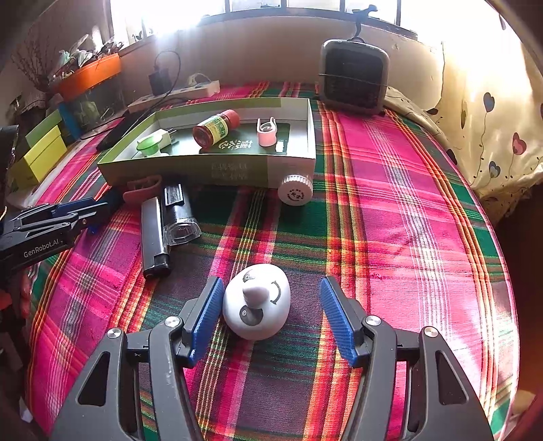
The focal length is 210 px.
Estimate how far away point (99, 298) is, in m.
0.118
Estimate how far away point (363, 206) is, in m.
0.167
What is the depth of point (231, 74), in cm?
43.8
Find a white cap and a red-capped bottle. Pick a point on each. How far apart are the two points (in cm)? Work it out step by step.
White cap: pixel (295, 190), depth ≈ 15.5 cm
Red-capped bottle: pixel (216, 127), depth ≈ 21.1 cm
Difference across the image ≈ 11.7 cm
Depth difference = 21.1 - 15.5 = 5.6 cm
Total distance = √(difference across the image² + depth difference²) = √(11.7² + 5.6²) = 13.0 cm
